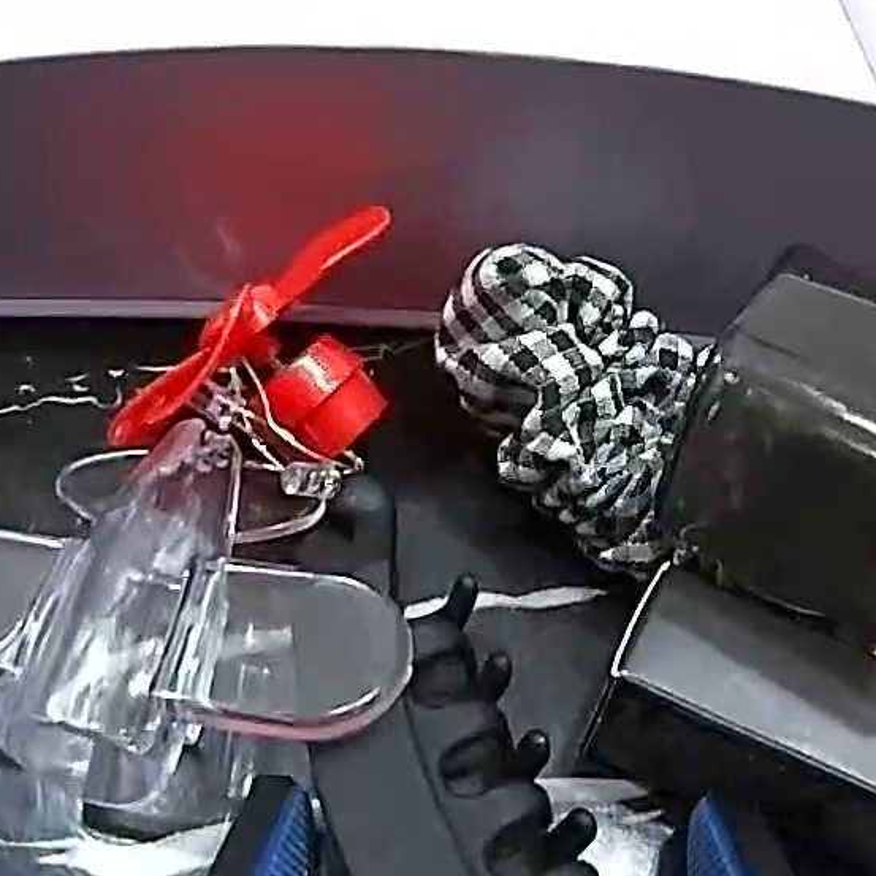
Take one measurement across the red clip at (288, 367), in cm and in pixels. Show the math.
Real size ≈ 2.8 cm
Edge pixels: (225, 304), (357, 436)
Size in pixels = √((357 - 225)² + (436 - 304)²) = 187 px
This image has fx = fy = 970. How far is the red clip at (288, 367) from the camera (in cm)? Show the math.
Depth = focal length · real size / size in pixels = 970 · 2.8 / 187 = 14.5 cm
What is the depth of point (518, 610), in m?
0.145
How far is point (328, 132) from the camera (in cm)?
13.5
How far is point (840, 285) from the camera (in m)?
0.116
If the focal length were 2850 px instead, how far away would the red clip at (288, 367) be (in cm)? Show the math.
Depth = focal length · real size / size in pixels = 2850 · 2.8 / 187 = 42.7 cm
